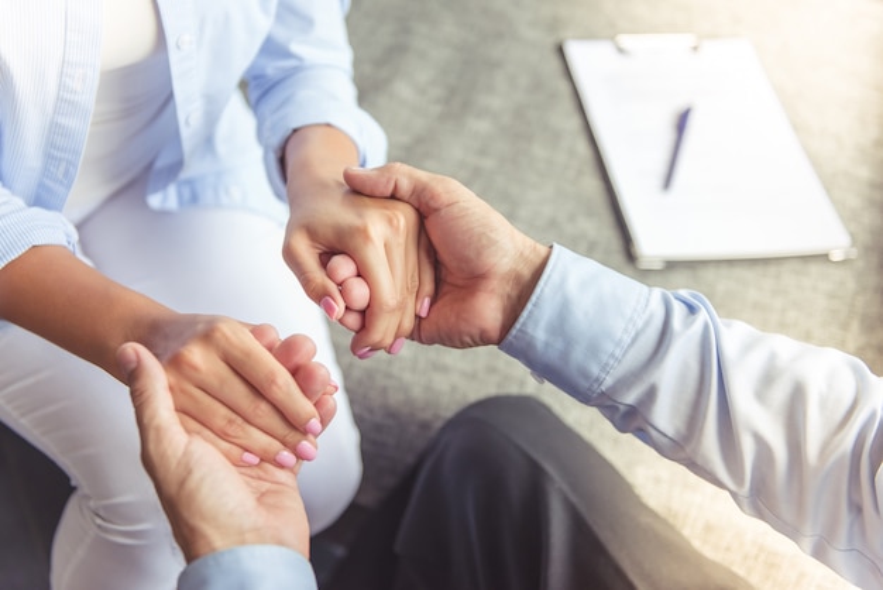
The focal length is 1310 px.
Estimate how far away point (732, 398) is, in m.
1.053
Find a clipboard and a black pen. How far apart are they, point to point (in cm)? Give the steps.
Clipboard: pixel (704, 153), depth ≈ 144.0 cm
Black pen: pixel (677, 144), depth ≈ 142.2 cm
Gap across the image ≈ 3.3 cm
Depth gap = 144.0 - 142.2 = 1.8 cm
Distance = sqrt(gap across the image^2 + depth gap^2) = sqrt(3.3^2 + 1.8^2) = 3.8 cm
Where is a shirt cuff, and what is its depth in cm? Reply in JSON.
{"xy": [577, 323], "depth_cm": 109.0}
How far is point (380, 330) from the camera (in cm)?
112.5
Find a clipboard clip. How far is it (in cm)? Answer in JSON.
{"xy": [656, 43], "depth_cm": 154.1}
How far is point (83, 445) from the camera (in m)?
1.159
